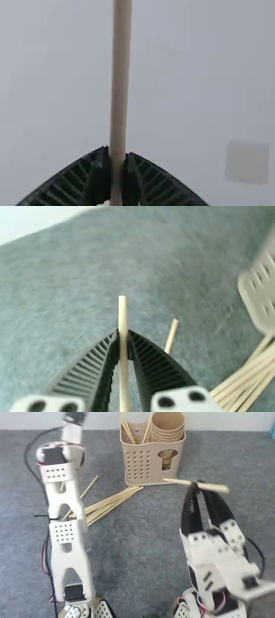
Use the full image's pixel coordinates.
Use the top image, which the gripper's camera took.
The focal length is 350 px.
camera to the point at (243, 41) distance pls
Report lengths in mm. About 587 mm
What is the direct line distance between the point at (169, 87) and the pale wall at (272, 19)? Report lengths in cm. About 20.8 cm
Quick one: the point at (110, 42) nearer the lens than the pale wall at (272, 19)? Nope
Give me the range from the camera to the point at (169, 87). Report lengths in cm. About 60.9 cm
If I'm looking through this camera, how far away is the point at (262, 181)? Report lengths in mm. About 523 mm
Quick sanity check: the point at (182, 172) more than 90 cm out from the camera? Nope
